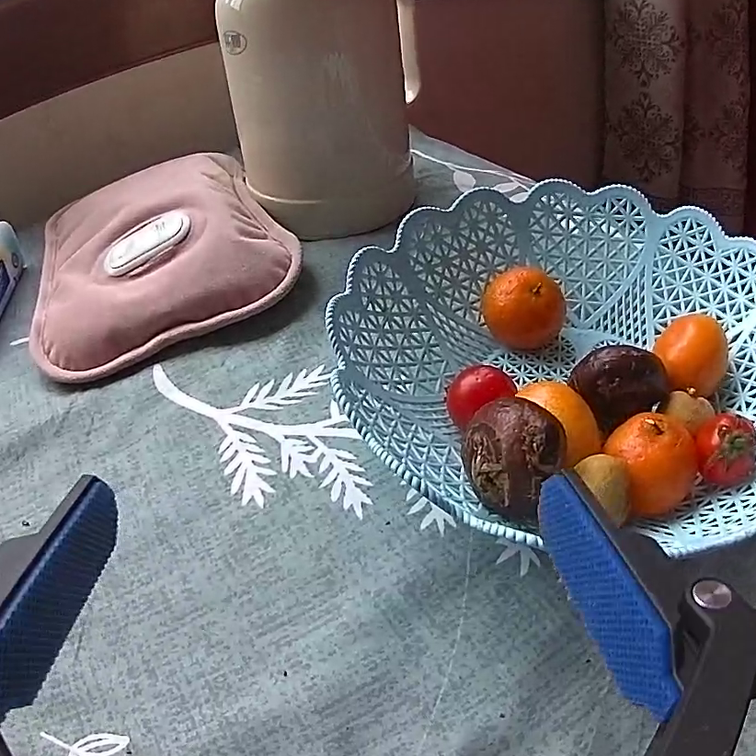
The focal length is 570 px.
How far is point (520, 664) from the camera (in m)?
0.150
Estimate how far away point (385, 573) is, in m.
0.187
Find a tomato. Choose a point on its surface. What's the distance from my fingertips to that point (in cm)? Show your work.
Where the fingertips would meet: pixel (326, 469), depth ≈ 13.1 cm
Tomato: pixel (473, 388), depth ≈ 21.9 cm
Ahead = object depth − fingertip depth = 21.9 − 13.1 = 8.8 cm
Right of the fingertips ≈ 5.8 cm
Down from the fingertips ≈ -0.8 cm
Straight-line distance = √(ahead² + right² + down²) = √(8.8² + 5.8² + (-0.8)²) = 10.6 cm
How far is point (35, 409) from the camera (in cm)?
27.4
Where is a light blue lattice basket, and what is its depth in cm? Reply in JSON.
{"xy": [632, 268], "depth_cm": 26.8}
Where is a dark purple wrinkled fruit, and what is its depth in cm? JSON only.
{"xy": [514, 442], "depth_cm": 16.5}
